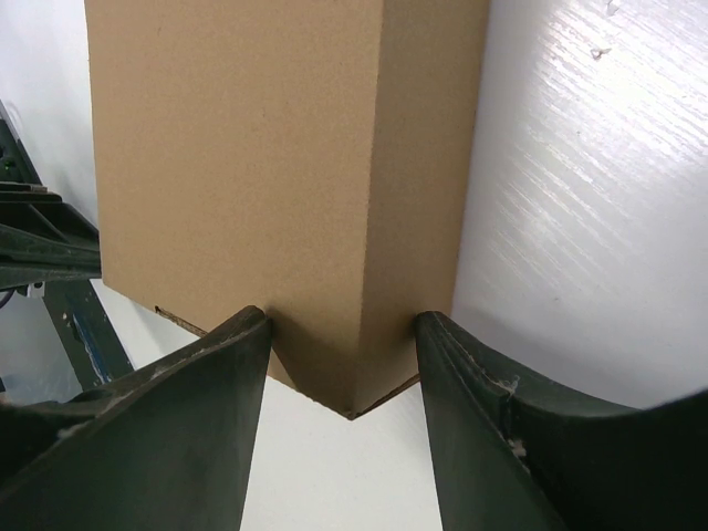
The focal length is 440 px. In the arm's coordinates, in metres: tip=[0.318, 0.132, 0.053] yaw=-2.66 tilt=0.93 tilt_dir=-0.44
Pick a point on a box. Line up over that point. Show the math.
Box: at (283, 141)
Where the gripper would land: (343, 316)
Gap right in the picture ≈ -0.015 m
Gap up in the picture ≈ 0.058 m
Picture right, in the arm's axes = (cos(yaw), sin(yaw)) = (cos(-2.66), sin(-2.66)) = (-0.886, -0.463)
Picture up, in the arm's axes = (-sin(yaw), cos(yaw)) = (0.463, -0.886)
Move = gap right × picture right + gap up × picture up = -0.015 × (-0.886, -0.463) + 0.058 × (0.463, -0.886) = (0.040, -0.044) m
New position = tip + move = (0.318, 0.132) + (0.040, -0.044) = (0.358, 0.088) m
Length of the move = √(0.040² + (-0.044)²) = 0.059 m
Lined up already (within 0.02 m)? 0.059 ≥ 0.02, so no
